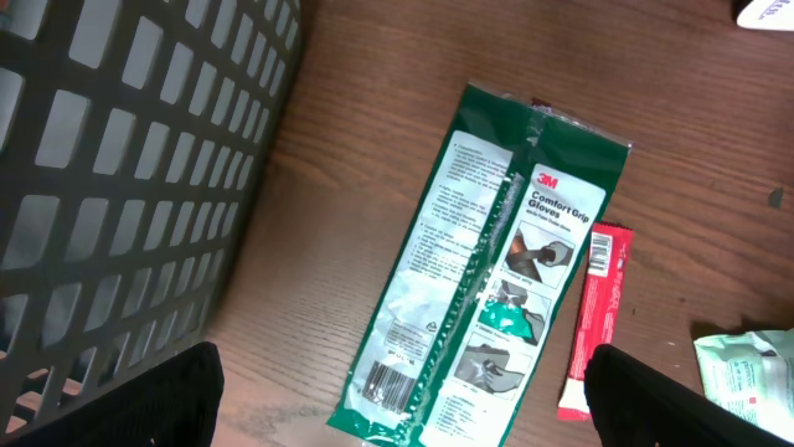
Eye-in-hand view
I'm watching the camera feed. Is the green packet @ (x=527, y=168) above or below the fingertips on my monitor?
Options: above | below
above

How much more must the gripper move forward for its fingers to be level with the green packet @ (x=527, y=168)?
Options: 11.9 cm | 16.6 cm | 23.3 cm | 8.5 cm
23.3 cm

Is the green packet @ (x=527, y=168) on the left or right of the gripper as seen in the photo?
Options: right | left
right

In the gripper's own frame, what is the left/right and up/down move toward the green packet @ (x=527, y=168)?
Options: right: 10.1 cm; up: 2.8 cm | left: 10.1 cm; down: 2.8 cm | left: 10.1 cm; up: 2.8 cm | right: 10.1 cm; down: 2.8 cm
right: 10.1 cm; down: 2.8 cm

